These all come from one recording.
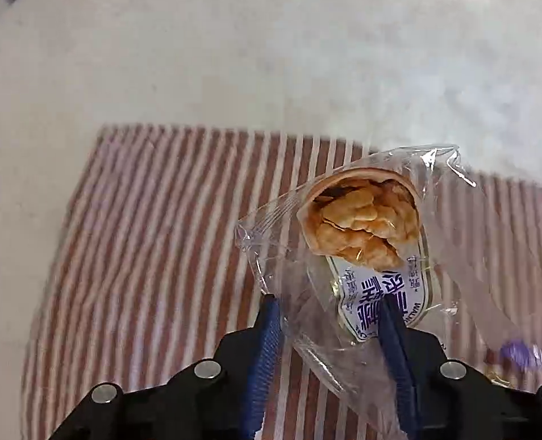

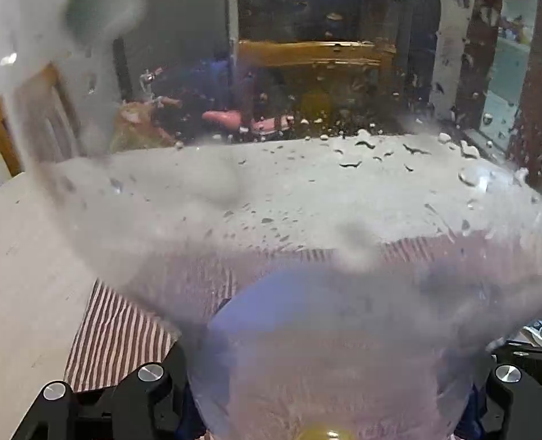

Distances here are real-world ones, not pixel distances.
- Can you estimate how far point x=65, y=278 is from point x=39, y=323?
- Around 83 mm
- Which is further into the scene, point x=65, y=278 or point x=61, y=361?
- Point x=65, y=278
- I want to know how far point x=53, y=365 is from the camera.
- Around 327 mm
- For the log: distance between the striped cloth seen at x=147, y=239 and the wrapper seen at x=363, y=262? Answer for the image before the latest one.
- Around 106 mm
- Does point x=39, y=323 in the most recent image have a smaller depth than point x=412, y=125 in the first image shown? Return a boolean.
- False
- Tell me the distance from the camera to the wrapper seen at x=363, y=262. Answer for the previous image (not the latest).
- Around 121 mm
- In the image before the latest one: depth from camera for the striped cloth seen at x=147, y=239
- Around 168 mm
